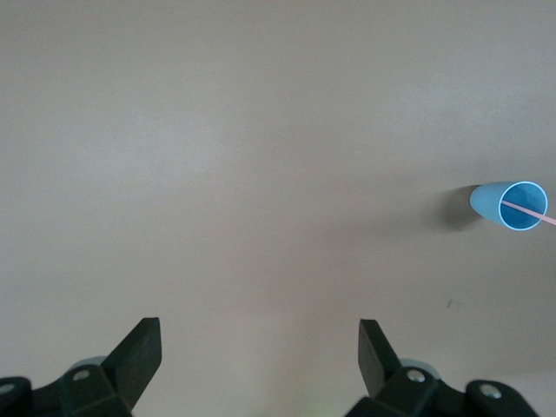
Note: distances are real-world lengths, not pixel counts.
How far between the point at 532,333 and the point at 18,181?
3.406 feet

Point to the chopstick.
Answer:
(547, 220)

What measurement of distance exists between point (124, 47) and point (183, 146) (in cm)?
19.7

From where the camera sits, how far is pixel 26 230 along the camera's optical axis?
63.3cm

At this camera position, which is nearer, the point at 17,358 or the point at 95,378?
the point at 95,378

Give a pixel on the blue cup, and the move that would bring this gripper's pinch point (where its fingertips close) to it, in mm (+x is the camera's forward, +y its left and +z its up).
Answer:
(509, 211), offset (428, -416, 64)

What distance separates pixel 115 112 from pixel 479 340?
82.5 centimetres

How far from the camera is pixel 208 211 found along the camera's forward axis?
630 millimetres

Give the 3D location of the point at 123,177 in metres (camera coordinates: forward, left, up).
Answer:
(0.619, 0.290, 0.064)

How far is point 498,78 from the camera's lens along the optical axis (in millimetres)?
596

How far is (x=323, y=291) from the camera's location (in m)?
0.66

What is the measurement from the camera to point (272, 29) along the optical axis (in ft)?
1.91

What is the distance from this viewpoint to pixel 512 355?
677 millimetres

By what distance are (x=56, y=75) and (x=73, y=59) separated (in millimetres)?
42

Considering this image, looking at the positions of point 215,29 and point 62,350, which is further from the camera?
point 62,350

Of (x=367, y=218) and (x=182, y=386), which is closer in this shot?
(x=367, y=218)

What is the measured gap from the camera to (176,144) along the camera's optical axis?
611mm

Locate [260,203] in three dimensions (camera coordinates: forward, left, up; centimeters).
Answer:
(62.8, 3.8, 1.6)

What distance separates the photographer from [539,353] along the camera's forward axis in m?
0.68
